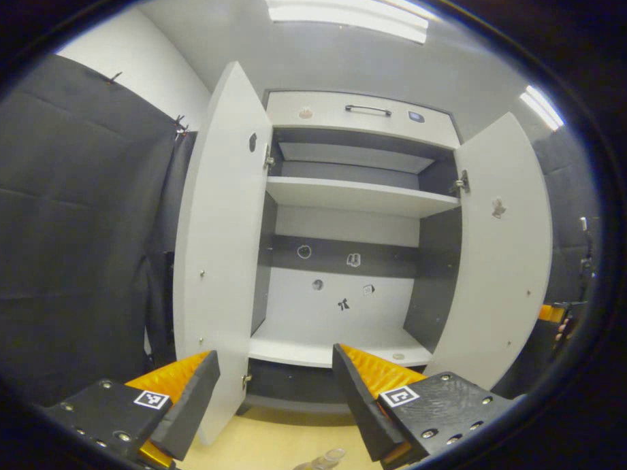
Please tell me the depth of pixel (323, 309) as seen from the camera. around 0.714 metres
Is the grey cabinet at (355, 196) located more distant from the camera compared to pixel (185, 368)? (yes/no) yes
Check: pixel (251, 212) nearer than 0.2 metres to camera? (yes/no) no
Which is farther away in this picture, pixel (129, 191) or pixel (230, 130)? pixel (129, 191)
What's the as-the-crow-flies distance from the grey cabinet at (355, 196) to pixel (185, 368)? around 0.542 metres
